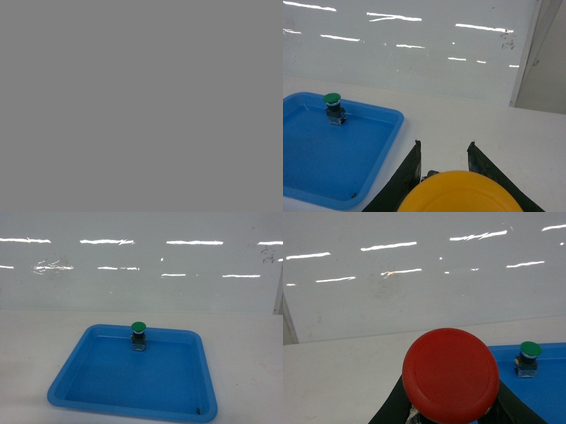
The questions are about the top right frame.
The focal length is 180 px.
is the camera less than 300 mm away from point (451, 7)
Nope.

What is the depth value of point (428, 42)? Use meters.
0.568 m.

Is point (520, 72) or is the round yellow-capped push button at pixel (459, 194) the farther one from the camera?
Point (520, 72).

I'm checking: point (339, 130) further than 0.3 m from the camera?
Yep.

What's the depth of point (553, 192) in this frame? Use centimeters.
35.6 cm.

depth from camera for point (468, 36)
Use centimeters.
55.4 cm.

